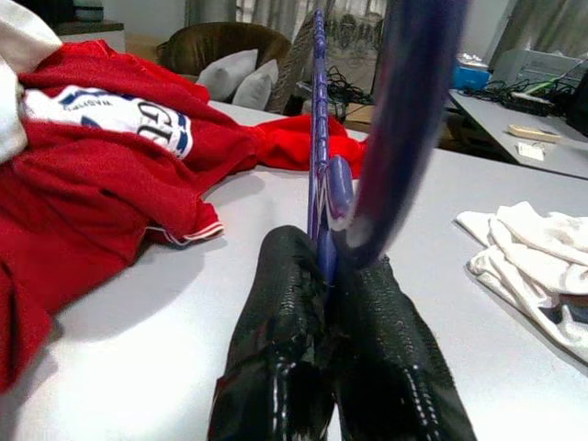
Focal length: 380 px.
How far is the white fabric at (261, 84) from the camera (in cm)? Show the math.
Real size: about 10.2 cm
Edge pixels: (246, 78), (271, 89)
Size in pixels = sqrt((271 - 246)^2 + (89 - 78)^2) = 27 px
Distance from the camera = focal length * real size / size in pixels = 380 * 10.2 / 27 = 143.6 cm
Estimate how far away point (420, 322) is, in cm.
6.5
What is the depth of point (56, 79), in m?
0.330
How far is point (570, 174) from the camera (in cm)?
75.5
